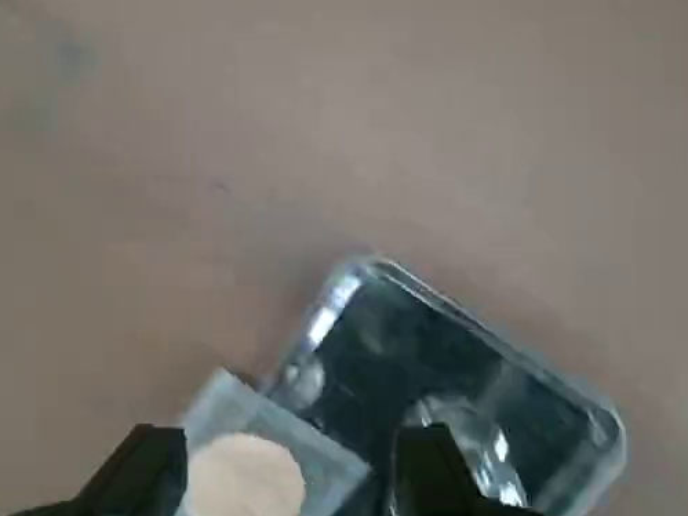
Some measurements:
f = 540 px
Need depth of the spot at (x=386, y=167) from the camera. Relative to the camera, the spot at (x=386, y=167) sits at a depth of 35.5 centimeters.
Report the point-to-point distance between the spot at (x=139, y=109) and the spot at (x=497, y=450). As the crow flies, the spot at (x=139, y=109) to the spot at (x=497, y=450) is 34.2 centimeters.
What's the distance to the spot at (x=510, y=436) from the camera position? The depth of the spot at (x=510, y=436) is 34.7 centimeters.
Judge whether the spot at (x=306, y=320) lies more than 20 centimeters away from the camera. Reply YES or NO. YES.
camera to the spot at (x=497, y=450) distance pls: From the lens, the spot at (x=497, y=450) is about 34.9 centimeters away.
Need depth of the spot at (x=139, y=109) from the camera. From where the picture was taken, the spot at (x=139, y=109) is about 38.1 centimeters away.
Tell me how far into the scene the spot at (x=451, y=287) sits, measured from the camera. The spot at (x=451, y=287) sits 35.1 centimeters from the camera.
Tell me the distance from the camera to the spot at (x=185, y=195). The depth of the spot at (x=185, y=195) is 37.8 centimeters.
